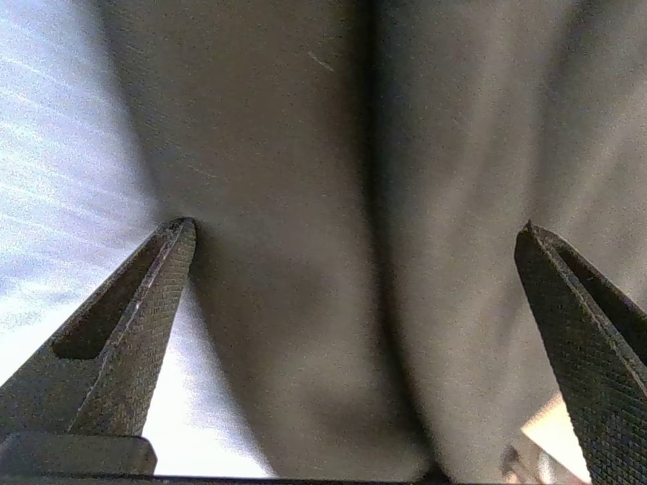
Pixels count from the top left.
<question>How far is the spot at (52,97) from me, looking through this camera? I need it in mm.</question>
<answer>About 107 mm</answer>
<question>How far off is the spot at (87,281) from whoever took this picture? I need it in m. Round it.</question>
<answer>About 0.13 m</answer>
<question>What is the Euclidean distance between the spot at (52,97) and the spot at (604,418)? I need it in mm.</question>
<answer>About 140 mm</answer>
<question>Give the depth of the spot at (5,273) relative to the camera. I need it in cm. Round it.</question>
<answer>About 12 cm</answer>
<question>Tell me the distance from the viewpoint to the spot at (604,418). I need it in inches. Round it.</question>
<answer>About 3 in</answer>
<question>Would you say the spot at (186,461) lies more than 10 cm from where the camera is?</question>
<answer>Yes</answer>
